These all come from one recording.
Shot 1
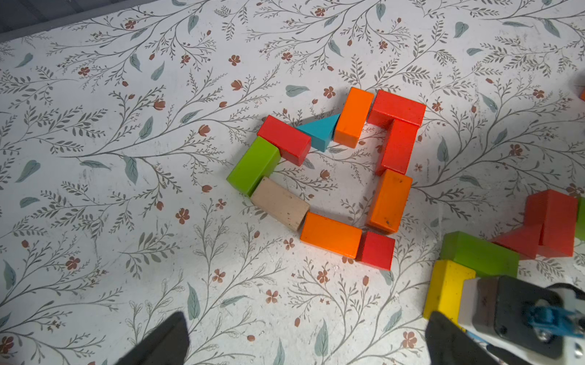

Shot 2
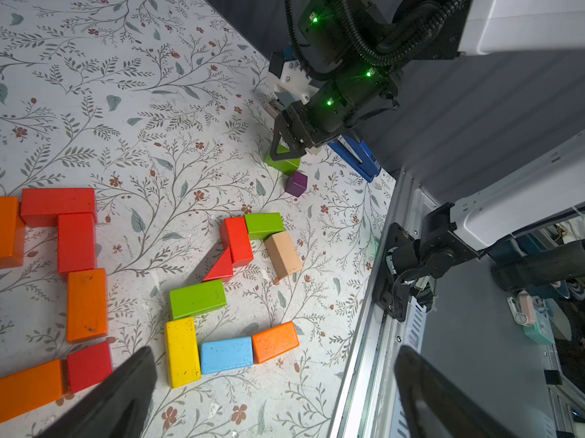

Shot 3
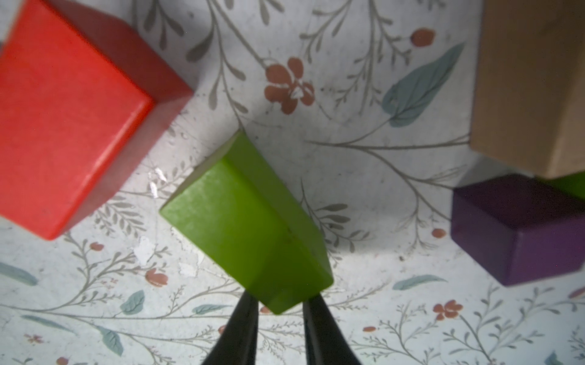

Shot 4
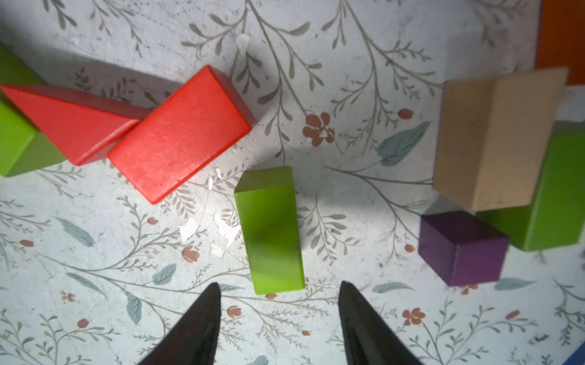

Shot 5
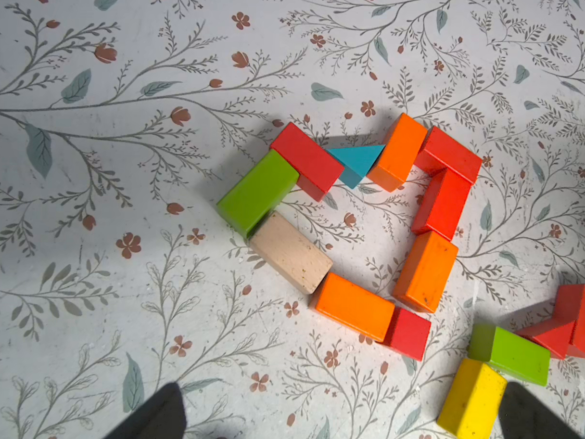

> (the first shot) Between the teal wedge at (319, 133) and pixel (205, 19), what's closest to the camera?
The teal wedge at (319, 133).
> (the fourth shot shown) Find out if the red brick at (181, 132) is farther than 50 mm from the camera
Yes.
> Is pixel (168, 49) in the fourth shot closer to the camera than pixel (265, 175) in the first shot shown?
Yes.
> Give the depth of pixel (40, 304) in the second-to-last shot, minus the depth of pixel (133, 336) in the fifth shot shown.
-95 mm.
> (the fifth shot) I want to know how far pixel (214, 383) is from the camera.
248 mm.
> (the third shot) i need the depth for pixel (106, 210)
96 mm.
